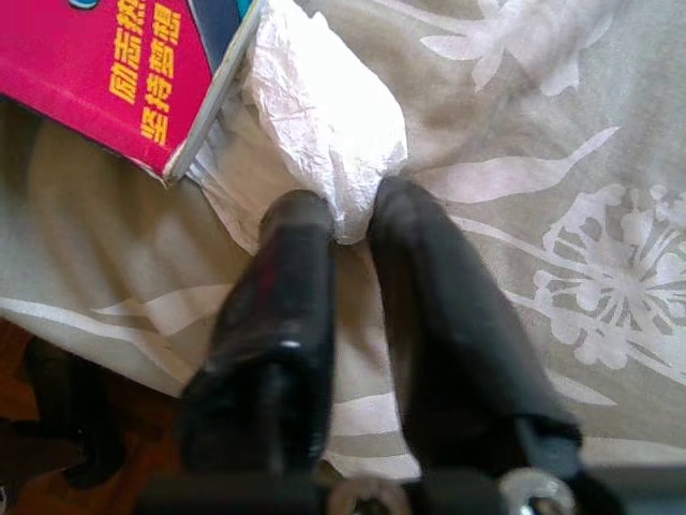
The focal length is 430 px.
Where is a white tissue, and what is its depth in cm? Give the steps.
Location: (332, 118)
Edge pixels: (260, 21), (377, 185)
Size in pixels = √((377 − 260)² + (185 − 21)²) = 201 px
Physical size ≈ 4.2 cm
Depth = focal length × physical size ÷ size in pixels = 430 × 4.2 ÷ 201 = 9.0 cm
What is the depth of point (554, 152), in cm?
9.9
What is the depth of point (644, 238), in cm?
10.0
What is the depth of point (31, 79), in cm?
8.7
